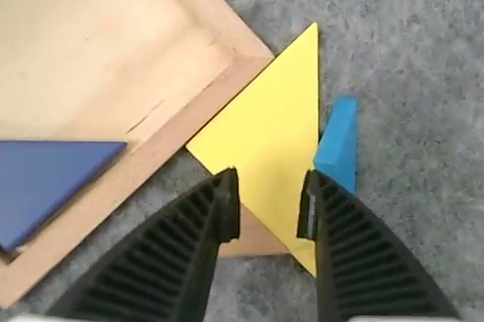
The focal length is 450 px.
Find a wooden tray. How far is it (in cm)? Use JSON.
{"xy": [86, 31], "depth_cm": 16.2}
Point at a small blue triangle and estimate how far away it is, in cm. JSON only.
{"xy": [9, 185], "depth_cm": 14.3}
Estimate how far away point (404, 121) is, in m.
0.191
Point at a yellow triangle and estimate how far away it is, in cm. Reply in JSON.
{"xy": [263, 134], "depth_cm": 16.9}
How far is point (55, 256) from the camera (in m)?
0.145
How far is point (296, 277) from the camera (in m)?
0.171
